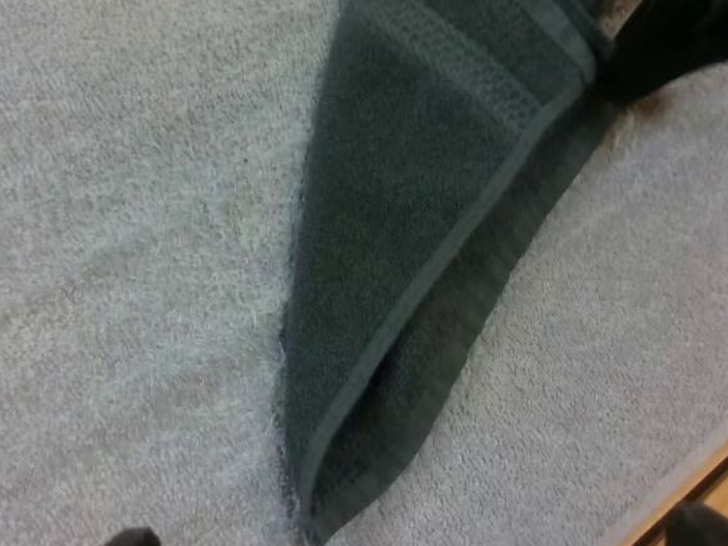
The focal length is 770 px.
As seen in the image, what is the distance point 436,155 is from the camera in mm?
353

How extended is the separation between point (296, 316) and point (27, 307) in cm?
10.5

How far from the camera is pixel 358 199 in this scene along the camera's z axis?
34.2cm

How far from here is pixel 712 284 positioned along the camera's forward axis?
0.375 m

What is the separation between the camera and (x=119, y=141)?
1.073 ft

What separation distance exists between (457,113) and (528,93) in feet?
0.123

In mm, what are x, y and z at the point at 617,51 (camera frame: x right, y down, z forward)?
(120, -105, 369)

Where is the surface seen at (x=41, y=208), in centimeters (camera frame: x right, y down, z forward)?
(-12.9, -2.6, 31.3)

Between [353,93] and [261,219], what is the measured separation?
75 mm

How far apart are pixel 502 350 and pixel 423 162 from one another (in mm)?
92

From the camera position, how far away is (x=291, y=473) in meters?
0.309

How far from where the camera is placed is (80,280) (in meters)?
0.309

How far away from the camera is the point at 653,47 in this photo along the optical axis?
346 millimetres

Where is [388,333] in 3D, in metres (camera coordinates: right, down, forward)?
(0.010, 0.026, 0.327)

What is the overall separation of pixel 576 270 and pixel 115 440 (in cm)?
21.4

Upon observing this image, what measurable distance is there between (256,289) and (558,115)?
0.168 m

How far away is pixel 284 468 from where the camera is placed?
30.9cm

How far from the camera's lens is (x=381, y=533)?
311mm
